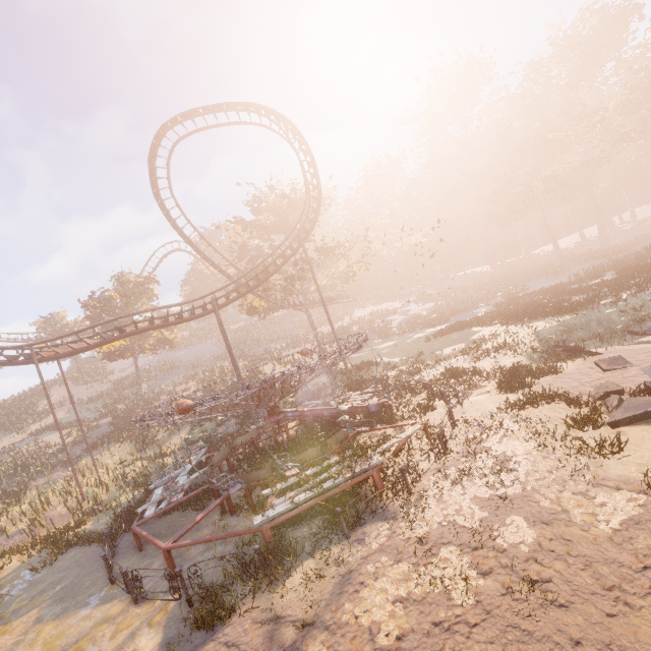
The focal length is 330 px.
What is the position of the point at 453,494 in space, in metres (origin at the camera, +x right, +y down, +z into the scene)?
(3.05, 4.04, 7.77)

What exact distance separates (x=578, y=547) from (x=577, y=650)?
6.11ft

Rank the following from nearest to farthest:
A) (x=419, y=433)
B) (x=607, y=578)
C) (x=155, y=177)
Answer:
(x=607, y=578), (x=419, y=433), (x=155, y=177)

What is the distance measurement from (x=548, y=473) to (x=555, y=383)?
6668 millimetres

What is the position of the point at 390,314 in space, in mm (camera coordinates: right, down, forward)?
(9909, -1639, 49938)

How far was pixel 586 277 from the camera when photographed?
30703 mm

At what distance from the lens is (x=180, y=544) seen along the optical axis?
343 inches

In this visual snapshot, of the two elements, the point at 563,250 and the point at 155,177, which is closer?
the point at 155,177

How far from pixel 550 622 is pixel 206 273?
3227 inches

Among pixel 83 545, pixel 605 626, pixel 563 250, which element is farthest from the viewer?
pixel 563 250

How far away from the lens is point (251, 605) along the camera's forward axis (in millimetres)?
6570

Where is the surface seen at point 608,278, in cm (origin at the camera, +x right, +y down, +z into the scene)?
(2372, -396, 2725)

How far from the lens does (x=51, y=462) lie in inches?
1113

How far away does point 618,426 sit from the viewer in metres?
8.58

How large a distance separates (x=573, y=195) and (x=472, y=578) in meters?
67.2

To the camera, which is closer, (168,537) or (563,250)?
(168,537)

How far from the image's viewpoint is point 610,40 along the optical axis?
48594 millimetres

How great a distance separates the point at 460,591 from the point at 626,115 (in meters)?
74.7

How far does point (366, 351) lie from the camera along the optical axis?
1406 inches

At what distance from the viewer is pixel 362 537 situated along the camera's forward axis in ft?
24.4

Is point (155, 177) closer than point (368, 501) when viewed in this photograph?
No

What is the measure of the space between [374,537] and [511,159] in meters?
62.5

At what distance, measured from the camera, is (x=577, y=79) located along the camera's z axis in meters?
50.4
